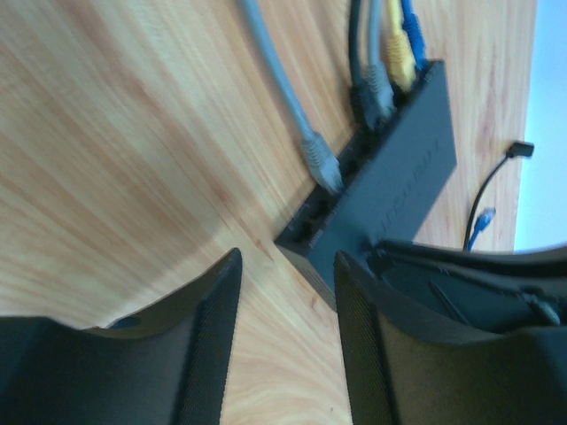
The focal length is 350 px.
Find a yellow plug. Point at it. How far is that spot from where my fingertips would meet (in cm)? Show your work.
Where the fingertips would meet: at (286, 262), depth ≈ 14.9 cm
Yellow plug: at (400, 57), depth ≈ 20.0 cm
Ahead = object depth - fingertip depth = 20.0 - 14.9 = 5.1 cm
Right of the fingertips ≈ 6.6 cm
Down from the fingertips ≈ -11.3 cm
Straight-line distance = √(ahead² + right² + down²) = √(5.1² + 6.6² + (-11.3)²) = 14.0 cm
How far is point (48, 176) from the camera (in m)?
0.107
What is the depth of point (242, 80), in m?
0.147
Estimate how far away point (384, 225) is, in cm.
22.2
